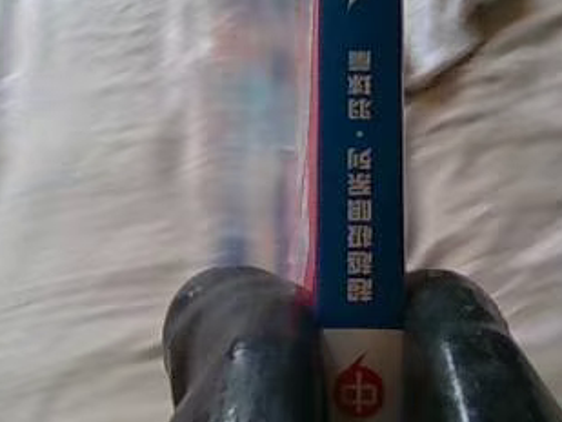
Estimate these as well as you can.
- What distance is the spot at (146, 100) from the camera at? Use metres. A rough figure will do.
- about 0.62 metres
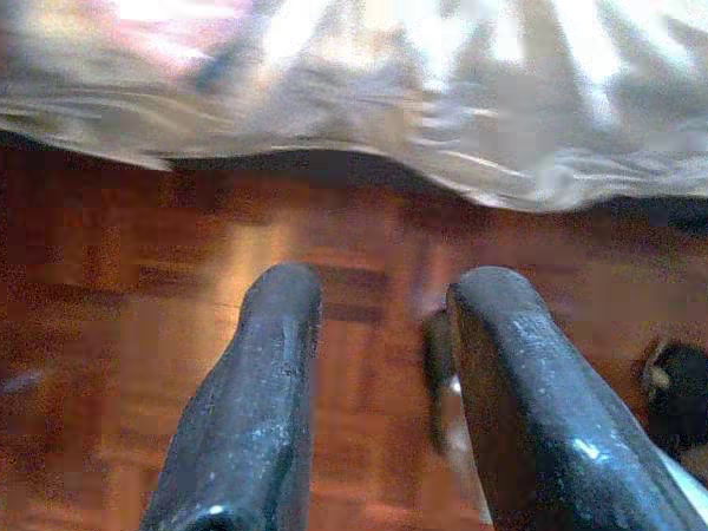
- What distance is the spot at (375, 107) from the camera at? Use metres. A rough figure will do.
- about 0.31 metres
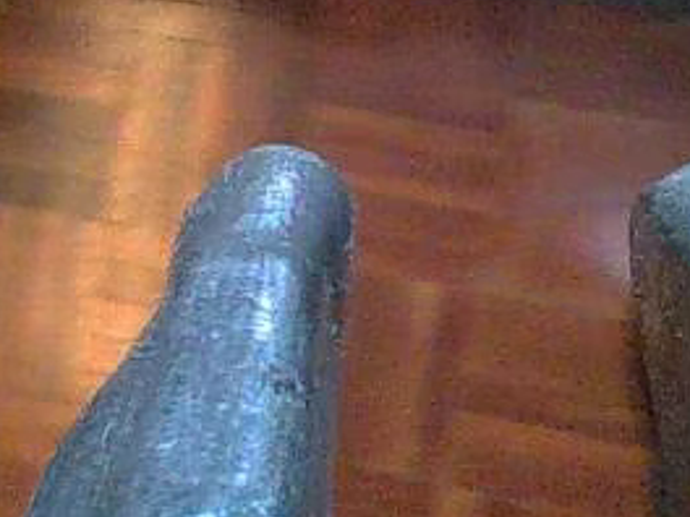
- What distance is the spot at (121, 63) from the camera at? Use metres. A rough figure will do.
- about 0.74 metres
